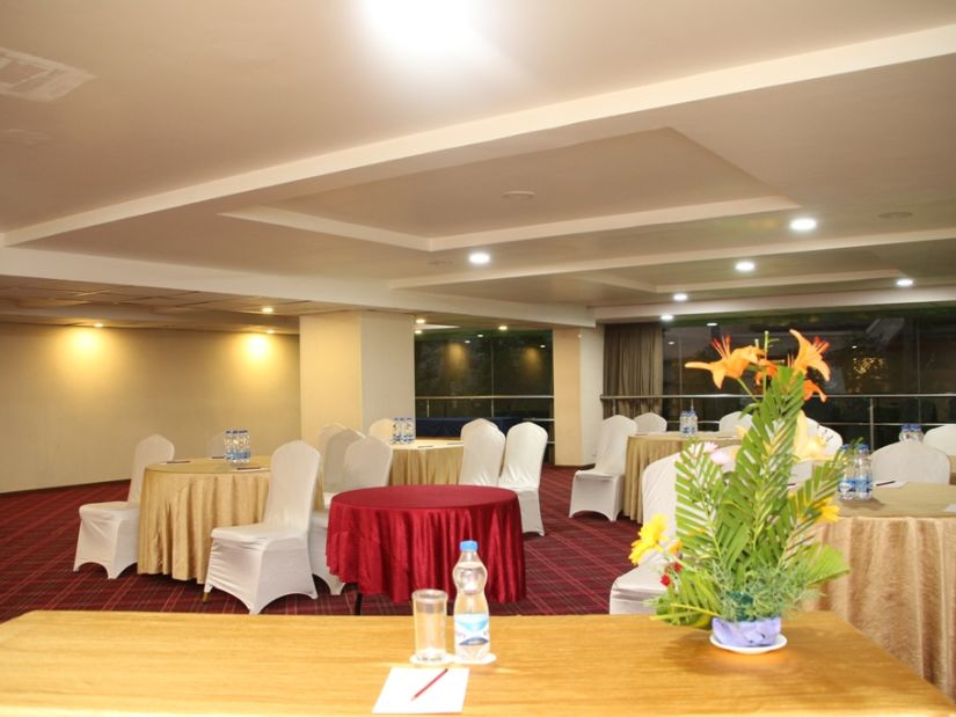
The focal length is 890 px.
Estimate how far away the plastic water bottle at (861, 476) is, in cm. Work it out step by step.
Edges: (861, 444), (863, 500)
True span: about 25.3 cm
Span in pixels = sqrt((863 - 861)^2 + (500 - 444)^2) = 56 px
Distance = focal length * true span / span in pixels = 890 * 25.3 / 56 = 402.1 cm
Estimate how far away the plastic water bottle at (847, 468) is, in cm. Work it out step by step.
Edges: (848, 445), (845, 500)
True span: about 25.1 cm
Span in pixels = sqrt((848 - 845)^2 + (500 - 445)^2) = 55 px
Distance = focal length * true span / span in pixels = 890 * 25.1 / 55 = 406.2 cm
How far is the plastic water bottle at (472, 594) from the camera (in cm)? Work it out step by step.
Edges: (465, 540), (473, 663)
True span: about 27.3 cm
Span in pixels = sqrt((473 - 465)^2 + (663 - 540)^2) = 123 px
Distance = focal length * true span / span in pixels = 890 * 27.3 / 123 = 197.5 cm
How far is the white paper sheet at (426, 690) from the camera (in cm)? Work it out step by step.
Edges: (380, 690), (466, 690)
True span: about 17.0 cm
Span in pixels = 466 - 380 = 86 px
Distance = focal length * true span / span in pixels = 890 * 17.0 / 86 = 175.9 cm
